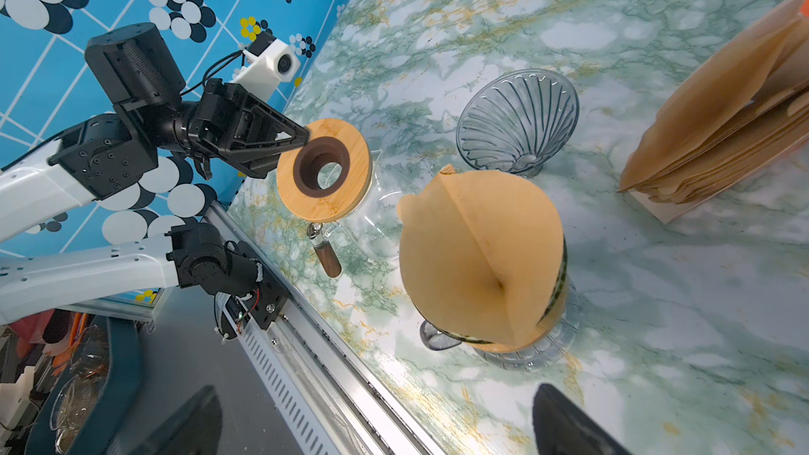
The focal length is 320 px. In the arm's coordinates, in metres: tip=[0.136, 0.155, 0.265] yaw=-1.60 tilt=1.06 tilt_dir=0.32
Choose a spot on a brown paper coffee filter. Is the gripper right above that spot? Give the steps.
Brown paper coffee filter: pixel (477, 258)
Where the gripper would land: (526, 401)
Gap right in the picture ≈ 0.006 m, after correcting for the viewing angle (in raw pixels, the point is left of the landing spot)
Gap up in the picture ≈ 0.086 m
Picture right, in the arm's axes = (cos(yaw), sin(yaw)) = (cos(-1.60), sin(-1.60)) = (-0.029, -1.000)
Picture up, in the arm's axes = (-sin(yaw), cos(yaw)) = (1.000, -0.029)
Move = gap right * picture right + gap up * picture up = 0.006 * (-0.029, -1.000) + 0.086 * (1.000, -0.029) = (0.086, -0.008) m
Goal = tip + move = (0.136, 0.155) + (0.086, -0.008) = (0.222, 0.147) m
Length of the move = sqrt(0.086^2 + (-0.008)^2) = 0.086 m
Lined up (within 0.02 m)? 0.086 >= 0.02, so no
